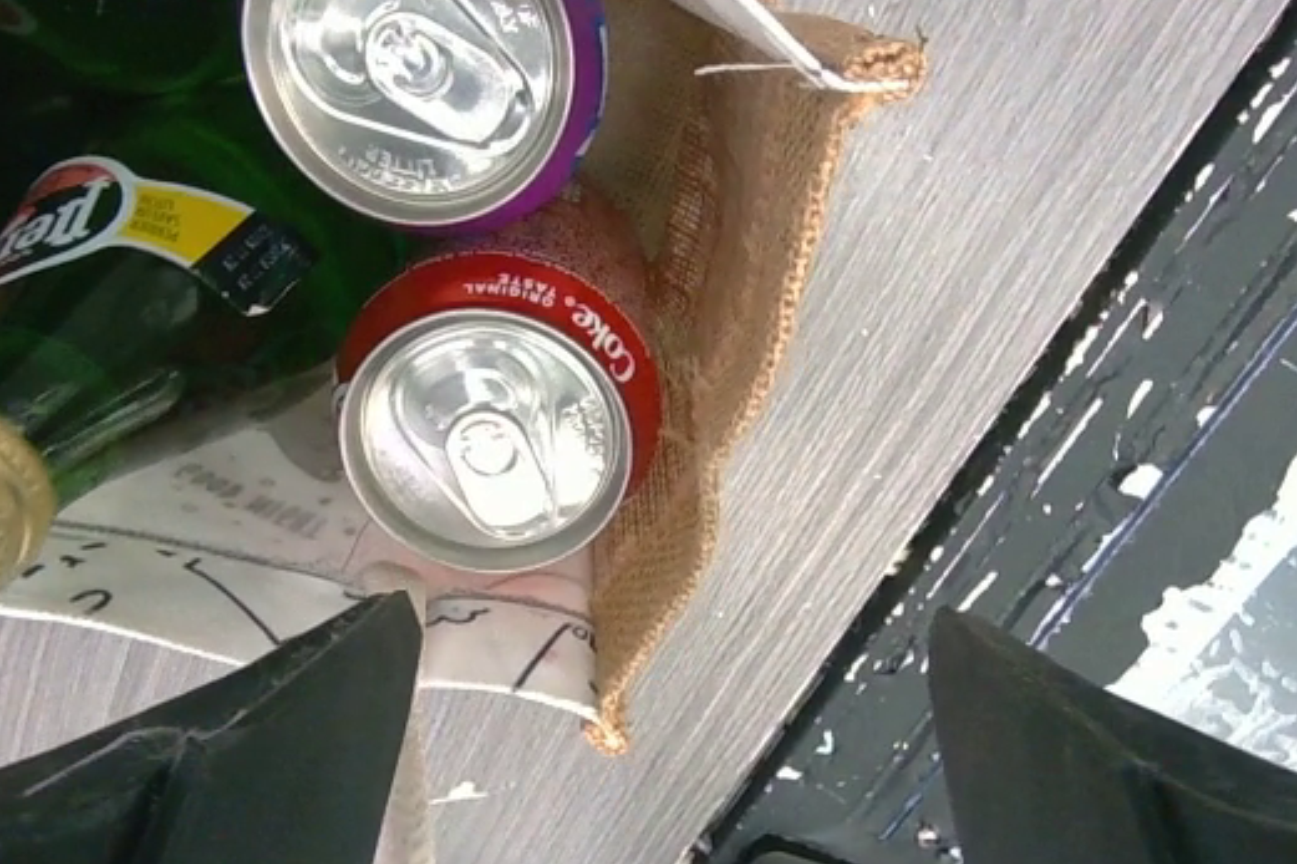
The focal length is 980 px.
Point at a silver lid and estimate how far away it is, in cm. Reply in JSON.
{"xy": [404, 26], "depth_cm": 15.8}
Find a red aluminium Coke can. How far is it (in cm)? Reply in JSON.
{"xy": [499, 382], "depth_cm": 17.5}
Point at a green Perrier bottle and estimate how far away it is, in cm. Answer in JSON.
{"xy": [173, 282], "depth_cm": 15.4}
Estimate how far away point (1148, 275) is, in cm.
31.2
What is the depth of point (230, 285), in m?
0.162
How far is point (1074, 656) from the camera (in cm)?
38.1
